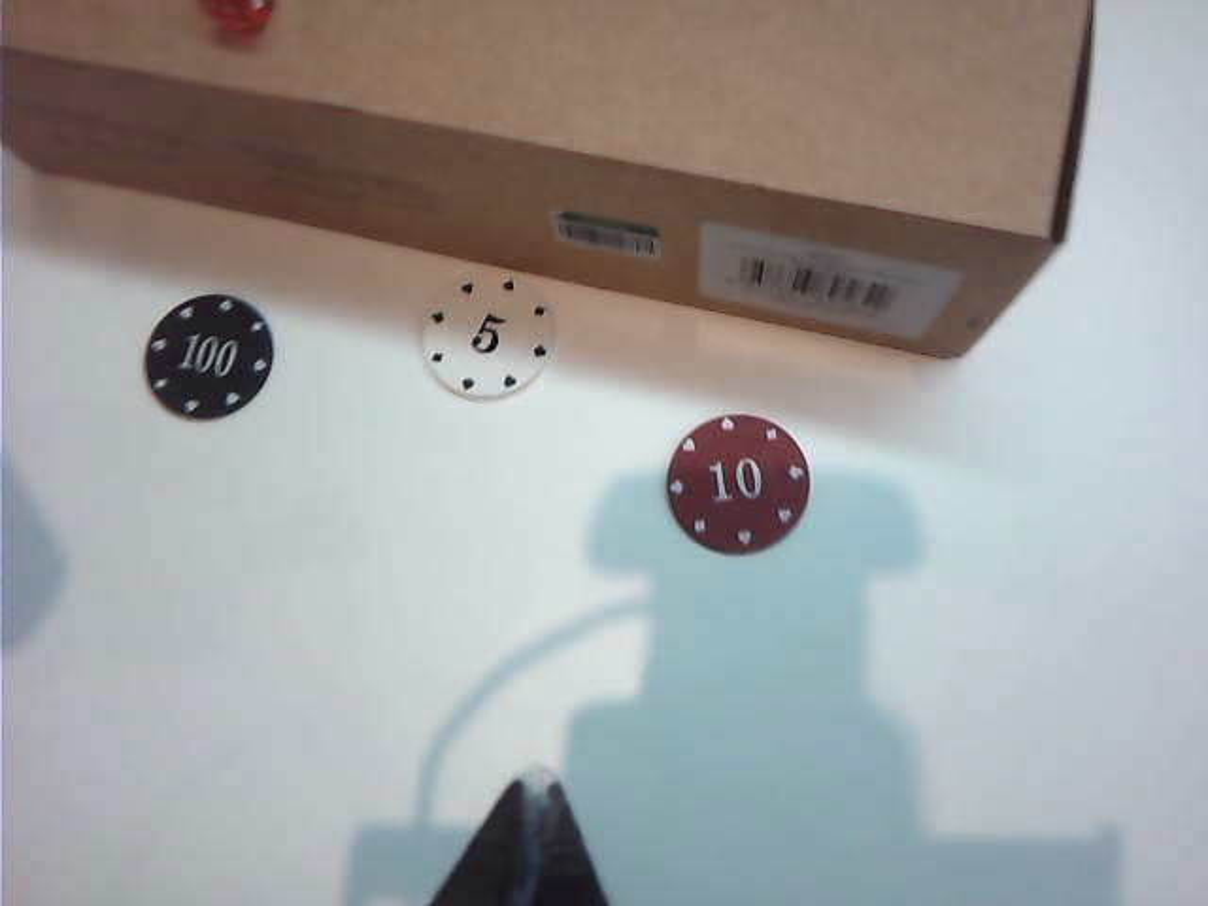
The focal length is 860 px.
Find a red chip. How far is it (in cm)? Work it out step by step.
Pixel: (737, 482)
Edges: (665, 484), (810, 484)
Size in pixels = 810 − 665 = 145 px
Physical size ≈ 4.0 cm
Depth = focal length × physical size ÷ size in pixels = 860 × 4.0 ÷ 145 = 23.7 cm
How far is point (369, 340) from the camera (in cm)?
25.4
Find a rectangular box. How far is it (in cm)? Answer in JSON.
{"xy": [623, 114], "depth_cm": 18.8}
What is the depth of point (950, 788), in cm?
21.7
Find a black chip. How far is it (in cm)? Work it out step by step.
Pixel: (210, 357)
Edges: (144, 357), (272, 357)
Size in pixels = 272 − 144 = 128 px
Physical size ≈ 3.9 cm
Depth = focal length × physical size ÷ size in pixels = 860 × 3.9 ÷ 128 = 26.2 cm
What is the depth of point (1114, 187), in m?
0.246
